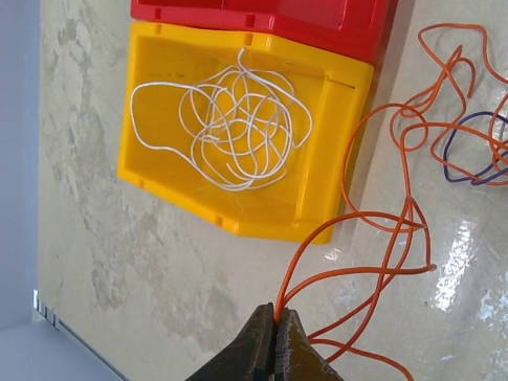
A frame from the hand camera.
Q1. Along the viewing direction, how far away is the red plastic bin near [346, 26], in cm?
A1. Close to 23.9 centimetres.

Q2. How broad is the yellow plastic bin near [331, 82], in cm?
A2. My estimate is 11.9 centimetres.

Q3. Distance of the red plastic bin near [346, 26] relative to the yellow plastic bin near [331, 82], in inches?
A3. The distance is about 1.2 inches.

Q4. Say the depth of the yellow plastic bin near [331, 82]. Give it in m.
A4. That's 0.248 metres.

